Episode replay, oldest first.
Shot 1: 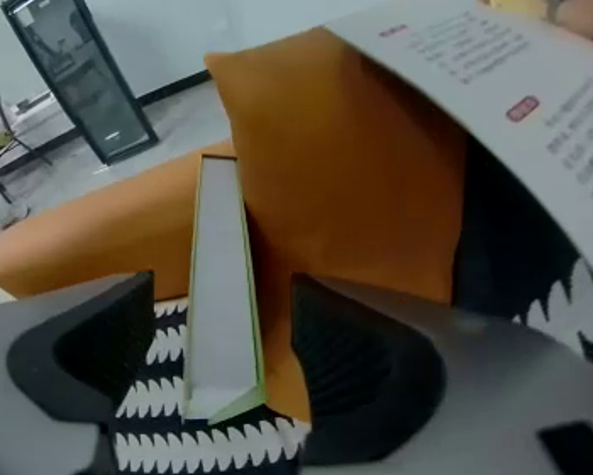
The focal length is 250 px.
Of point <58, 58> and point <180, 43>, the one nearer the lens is point <58, 58>.
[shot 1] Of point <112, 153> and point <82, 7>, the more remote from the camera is point <112, 153>.
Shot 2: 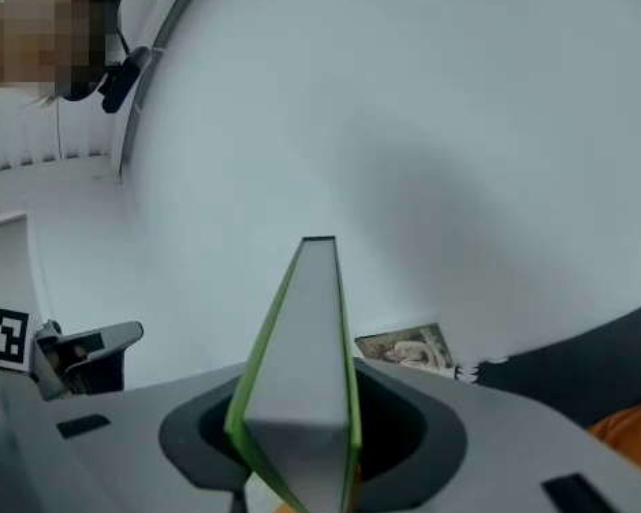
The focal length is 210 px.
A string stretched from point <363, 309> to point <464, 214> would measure 0.32 meters.
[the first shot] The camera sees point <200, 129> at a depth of 1.41 meters.
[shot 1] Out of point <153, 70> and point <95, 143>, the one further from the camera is point <153, 70>.
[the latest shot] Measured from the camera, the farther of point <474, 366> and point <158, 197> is point <158, 197>.
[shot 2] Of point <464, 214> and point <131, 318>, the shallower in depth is point <464, 214>.
